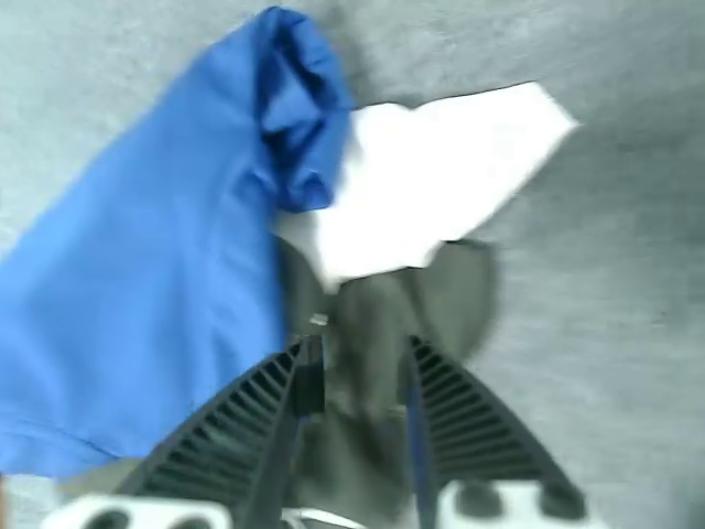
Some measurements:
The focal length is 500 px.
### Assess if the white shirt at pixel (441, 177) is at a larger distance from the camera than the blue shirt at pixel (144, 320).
Yes

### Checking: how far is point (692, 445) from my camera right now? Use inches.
About 8.4 in from the camera.

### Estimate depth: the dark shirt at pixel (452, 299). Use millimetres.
About 242 mm from the camera.

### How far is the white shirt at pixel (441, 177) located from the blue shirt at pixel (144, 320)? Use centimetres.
15.0 cm

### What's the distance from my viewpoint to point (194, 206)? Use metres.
Looks like 0.213 m.

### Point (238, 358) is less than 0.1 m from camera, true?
No

